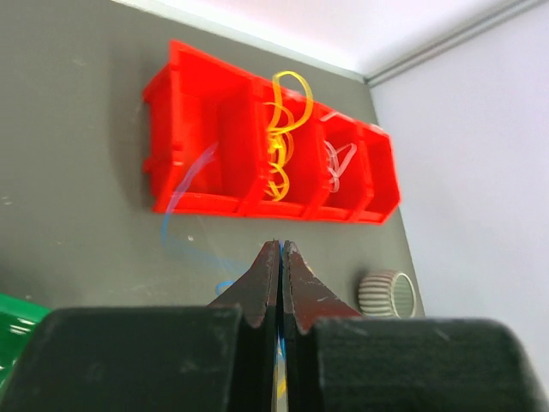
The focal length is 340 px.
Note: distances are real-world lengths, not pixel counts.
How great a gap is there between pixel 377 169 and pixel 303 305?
0.653 metres

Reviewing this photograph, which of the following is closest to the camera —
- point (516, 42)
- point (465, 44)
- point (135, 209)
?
point (135, 209)

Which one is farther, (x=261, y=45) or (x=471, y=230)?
(x=471, y=230)

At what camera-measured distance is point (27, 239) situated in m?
0.295

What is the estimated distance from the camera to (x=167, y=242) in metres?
0.388

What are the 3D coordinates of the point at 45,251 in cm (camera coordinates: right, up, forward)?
(-21.3, -4.1, 30.3)

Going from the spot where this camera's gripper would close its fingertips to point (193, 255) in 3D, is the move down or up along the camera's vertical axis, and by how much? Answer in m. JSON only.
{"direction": "down", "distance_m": 0.040}

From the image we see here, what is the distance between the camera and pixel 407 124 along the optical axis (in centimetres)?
84.3

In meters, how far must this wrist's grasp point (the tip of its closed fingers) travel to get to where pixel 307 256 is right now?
0.411

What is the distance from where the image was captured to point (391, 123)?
2.850 feet

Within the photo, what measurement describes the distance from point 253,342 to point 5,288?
1.081ft

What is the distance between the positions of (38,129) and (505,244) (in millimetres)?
842

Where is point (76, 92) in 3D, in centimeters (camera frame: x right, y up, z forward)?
(-21.4, 12.1, 35.2)

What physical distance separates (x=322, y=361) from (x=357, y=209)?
1.873 feet

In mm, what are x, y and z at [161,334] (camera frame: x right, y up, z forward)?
(-11, -12, 32)

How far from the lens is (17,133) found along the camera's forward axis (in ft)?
1.008

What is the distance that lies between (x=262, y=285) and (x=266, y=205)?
0.356 metres

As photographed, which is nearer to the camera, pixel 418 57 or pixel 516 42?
pixel 516 42

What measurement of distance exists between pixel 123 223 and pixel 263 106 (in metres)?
0.222

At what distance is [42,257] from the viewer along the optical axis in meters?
0.300

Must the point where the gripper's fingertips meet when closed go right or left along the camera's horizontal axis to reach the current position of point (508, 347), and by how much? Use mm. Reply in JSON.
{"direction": "right", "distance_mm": 21}

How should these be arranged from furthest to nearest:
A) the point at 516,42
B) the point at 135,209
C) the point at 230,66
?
the point at 516,42
the point at 230,66
the point at 135,209

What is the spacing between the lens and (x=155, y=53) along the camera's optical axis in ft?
1.411

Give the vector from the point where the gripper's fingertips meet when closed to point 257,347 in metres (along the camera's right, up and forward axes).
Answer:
(-0.004, 0.000, -0.103)

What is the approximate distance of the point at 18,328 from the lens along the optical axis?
0.834 ft

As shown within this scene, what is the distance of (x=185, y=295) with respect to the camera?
0.390m

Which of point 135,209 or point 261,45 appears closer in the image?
point 135,209
